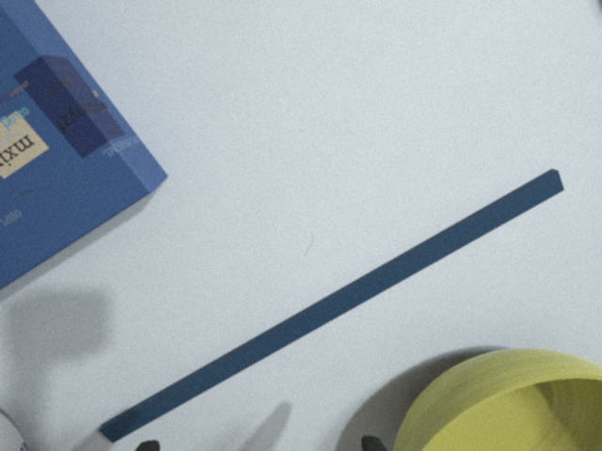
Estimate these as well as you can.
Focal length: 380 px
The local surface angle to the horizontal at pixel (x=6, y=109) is 0 deg.
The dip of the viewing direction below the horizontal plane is 69 deg.
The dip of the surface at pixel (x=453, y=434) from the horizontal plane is 0 deg.
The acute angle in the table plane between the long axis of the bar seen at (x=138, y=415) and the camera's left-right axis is 30 deg.
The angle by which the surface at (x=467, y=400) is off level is 88 deg.
